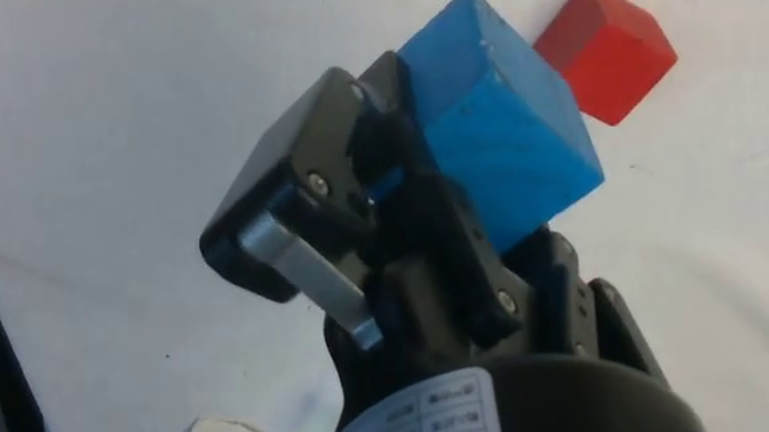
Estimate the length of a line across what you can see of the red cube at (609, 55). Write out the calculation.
True span ≈ 6.7 cm
Opposite edges: (560, 11), (650, 92)
Span in the image = √((650 - 560)² + (92 - 11)²) = 121 px
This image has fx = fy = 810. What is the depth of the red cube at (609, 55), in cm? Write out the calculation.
Depth = focal length × true span / span in the image = 810 × 6.7 / 121 = 44.9 cm
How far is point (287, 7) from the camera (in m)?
0.461
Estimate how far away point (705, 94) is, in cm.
49.7
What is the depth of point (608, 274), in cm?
60.3
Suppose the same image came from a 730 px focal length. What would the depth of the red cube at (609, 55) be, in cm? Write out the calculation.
Depth = focal length × true span / span in the image = 730 × 6.7 / 121 = 40.4 cm
